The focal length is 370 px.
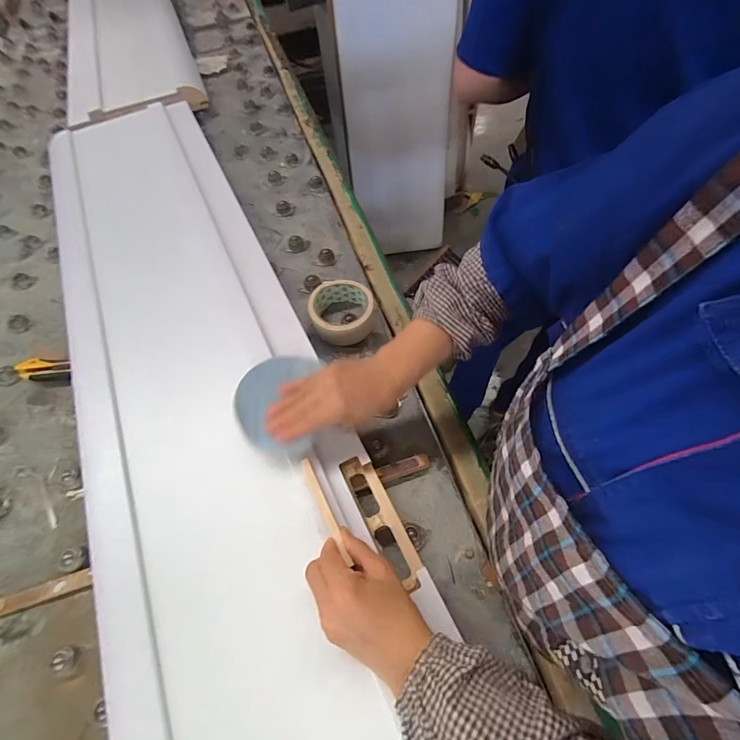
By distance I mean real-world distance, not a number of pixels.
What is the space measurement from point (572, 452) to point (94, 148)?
95.9 centimetres

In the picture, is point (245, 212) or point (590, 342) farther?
point (245, 212)

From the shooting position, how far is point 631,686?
0.183 m

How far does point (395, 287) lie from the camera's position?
60.3 centimetres

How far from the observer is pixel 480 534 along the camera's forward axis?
0.421 m

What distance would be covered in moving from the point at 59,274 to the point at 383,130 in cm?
126.5

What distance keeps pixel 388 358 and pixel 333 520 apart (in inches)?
6.70

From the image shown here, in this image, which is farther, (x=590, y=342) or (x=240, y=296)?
(x=240, y=296)

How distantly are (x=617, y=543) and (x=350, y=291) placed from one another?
454 mm

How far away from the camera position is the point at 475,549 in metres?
0.410

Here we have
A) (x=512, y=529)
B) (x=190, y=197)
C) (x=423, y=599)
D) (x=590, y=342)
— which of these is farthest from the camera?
(x=190, y=197)

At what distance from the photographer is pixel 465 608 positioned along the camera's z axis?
38.5 centimetres

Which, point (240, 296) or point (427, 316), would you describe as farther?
point (240, 296)

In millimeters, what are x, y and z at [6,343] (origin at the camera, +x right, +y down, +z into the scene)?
(-558, -41, 574)

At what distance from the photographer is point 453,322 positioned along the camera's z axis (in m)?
0.364

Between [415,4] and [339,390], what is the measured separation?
1304 mm

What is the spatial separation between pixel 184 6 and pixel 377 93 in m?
0.631

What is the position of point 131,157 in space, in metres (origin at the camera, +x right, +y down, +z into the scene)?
(-0.450, -0.402, 0.706)

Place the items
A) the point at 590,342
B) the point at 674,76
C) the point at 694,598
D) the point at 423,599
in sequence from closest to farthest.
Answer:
1. the point at 694,598
2. the point at 590,342
3. the point at 423,599
4. the point at 674,76

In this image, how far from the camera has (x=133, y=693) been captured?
33.2 cm

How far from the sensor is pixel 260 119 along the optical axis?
816mm

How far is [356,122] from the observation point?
1.409m

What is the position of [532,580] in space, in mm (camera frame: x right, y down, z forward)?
(103, 134, 237)
